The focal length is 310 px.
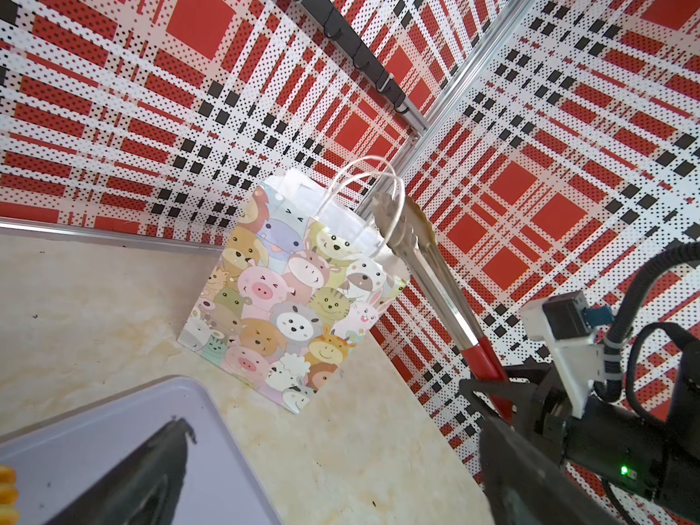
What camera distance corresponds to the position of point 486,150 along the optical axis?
29.57 inches

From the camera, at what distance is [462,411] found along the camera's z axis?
740 millimetres

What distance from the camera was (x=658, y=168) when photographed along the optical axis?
58.8cm

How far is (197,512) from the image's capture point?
0.31 m

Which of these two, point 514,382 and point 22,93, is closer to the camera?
point 514,382

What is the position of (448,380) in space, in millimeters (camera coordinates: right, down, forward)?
(239, 270, 764)

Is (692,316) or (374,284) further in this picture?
(692,316)

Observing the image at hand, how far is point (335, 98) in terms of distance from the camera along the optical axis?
613 millimetres

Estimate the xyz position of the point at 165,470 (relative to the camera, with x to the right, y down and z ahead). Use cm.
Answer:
(-5.2, 5.4, 8.2)

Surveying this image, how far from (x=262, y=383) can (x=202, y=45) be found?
0.46 m

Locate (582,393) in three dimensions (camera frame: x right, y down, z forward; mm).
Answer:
(193, 102, 266)

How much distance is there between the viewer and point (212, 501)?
0.32 meters

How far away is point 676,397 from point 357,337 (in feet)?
0.95

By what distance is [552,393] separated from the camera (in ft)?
0.92

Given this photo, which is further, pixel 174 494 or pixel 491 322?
pixel 491 322

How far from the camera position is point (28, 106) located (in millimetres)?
359

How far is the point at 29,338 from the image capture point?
315 millimetres

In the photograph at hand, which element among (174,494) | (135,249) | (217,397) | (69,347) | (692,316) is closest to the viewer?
(174,494)

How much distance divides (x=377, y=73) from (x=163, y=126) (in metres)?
0.38

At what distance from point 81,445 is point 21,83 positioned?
0.39 meters

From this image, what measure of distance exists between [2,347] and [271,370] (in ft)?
0.95

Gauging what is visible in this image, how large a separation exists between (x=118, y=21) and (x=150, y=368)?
0.40 metres

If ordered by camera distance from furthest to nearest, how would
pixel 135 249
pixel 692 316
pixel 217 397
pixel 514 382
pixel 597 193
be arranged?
pixel 597 193
pixel 692 316
pixel 135 249
pixel 217 397
pixel 514 382
